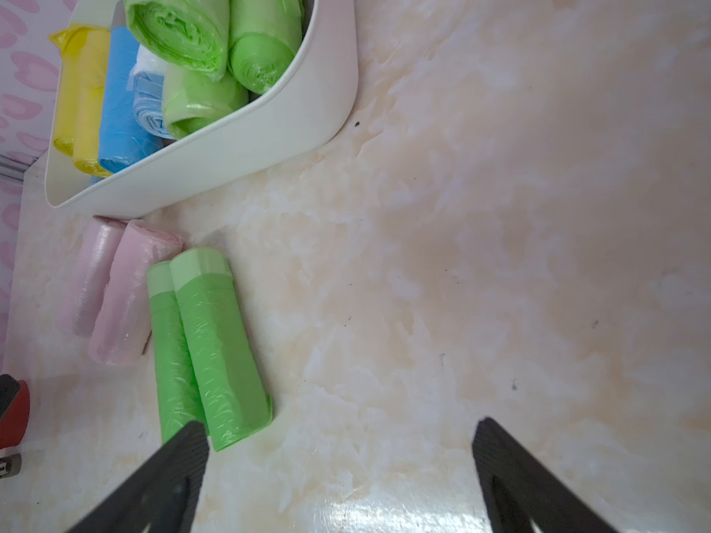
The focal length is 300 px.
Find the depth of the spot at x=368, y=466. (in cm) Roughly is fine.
20
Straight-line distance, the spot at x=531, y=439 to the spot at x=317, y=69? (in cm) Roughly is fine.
23
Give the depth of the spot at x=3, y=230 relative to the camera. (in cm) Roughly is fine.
57
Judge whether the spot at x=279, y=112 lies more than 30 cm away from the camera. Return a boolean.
false
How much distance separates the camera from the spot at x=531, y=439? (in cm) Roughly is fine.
16
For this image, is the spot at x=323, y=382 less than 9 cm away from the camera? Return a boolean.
false
